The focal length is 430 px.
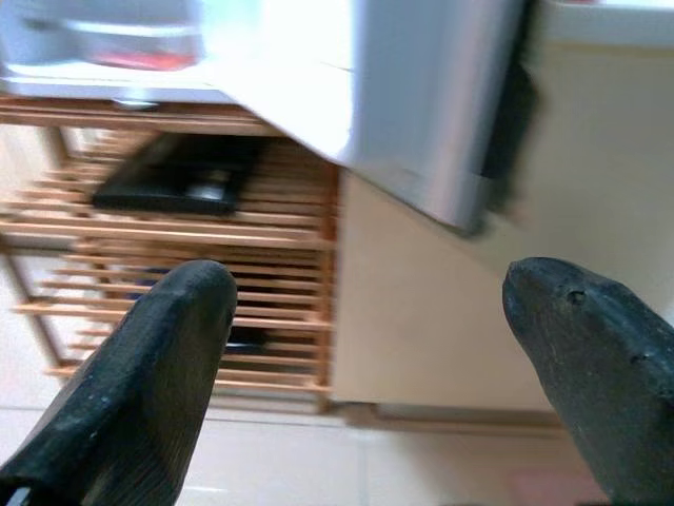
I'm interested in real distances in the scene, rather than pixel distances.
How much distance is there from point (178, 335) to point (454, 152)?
228mm

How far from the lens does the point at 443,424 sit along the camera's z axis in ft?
2.96

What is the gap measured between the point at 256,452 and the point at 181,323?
0.87m

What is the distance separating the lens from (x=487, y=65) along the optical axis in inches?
9.01

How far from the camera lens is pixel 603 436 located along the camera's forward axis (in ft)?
0.23

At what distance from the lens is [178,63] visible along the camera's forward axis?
63.3 centimetres

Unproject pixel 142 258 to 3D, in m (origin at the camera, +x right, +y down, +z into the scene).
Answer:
(-0.419, 0.023, 0.913)

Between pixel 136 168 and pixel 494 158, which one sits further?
pixel 136 168

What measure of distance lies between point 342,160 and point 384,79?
61 mm

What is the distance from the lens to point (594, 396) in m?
0.07

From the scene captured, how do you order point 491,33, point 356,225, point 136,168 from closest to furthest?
point 491,33 → point 356,225 → point 136,168

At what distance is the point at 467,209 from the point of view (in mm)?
271

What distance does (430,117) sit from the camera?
0.845 ft

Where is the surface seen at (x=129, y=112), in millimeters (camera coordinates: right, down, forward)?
(-293, -191, 596)

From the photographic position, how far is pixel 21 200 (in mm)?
759

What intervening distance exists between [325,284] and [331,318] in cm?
7.2

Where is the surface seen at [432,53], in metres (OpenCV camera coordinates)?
(0.053, -0.109, 0.237)

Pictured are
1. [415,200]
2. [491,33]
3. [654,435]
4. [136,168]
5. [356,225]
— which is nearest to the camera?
[654,435]

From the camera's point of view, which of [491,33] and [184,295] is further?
[491,33]

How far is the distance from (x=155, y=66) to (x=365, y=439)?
77.7 centimetres

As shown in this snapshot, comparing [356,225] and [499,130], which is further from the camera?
[356,225]

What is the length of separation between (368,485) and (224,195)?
23.52 inches

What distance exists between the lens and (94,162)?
0.87 meters
